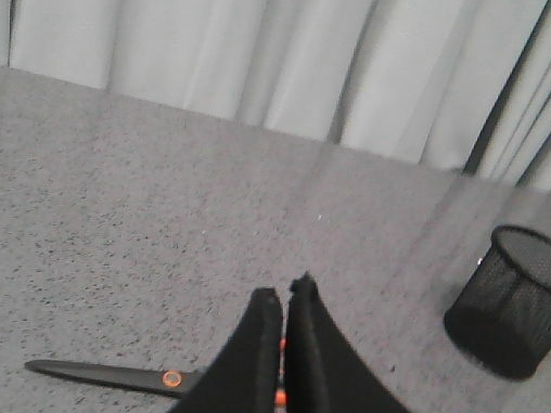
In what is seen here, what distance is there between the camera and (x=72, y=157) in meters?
0.49

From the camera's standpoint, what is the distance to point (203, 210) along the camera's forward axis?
493 mm

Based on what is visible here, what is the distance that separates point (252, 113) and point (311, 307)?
62.1 cm

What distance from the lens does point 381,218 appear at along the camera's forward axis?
0.60m

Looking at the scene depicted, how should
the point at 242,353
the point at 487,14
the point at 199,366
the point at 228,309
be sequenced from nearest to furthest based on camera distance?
1. the point at 242,353
2. the point at 199,366
3. the point at 228,309
4. the point at 487,14

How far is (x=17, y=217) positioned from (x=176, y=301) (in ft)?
0.45

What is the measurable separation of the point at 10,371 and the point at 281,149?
41.7cm

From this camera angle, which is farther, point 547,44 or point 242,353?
point 547,44

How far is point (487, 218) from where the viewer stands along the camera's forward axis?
27.02 inches

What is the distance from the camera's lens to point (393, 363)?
1.343 ft

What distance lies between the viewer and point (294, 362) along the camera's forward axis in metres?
0.10

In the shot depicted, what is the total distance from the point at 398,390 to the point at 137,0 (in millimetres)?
494

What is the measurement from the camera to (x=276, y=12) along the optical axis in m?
0.64

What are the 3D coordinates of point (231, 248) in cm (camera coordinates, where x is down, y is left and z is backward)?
(3.6, 3.7, -46.0)

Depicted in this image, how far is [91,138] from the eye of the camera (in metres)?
0.53

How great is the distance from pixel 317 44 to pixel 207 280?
0.35 metres

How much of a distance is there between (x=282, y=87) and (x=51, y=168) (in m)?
0.31

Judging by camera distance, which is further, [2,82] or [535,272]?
[2,82]

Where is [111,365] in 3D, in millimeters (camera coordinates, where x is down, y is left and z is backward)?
(95, 98, -330)

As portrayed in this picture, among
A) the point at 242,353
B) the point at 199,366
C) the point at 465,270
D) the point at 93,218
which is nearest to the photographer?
the point at 242,353

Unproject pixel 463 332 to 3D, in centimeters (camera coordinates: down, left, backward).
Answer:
(10.3, -15.4, -44.5)

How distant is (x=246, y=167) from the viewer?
58.8 cm

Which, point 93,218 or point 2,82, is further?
point 2,82
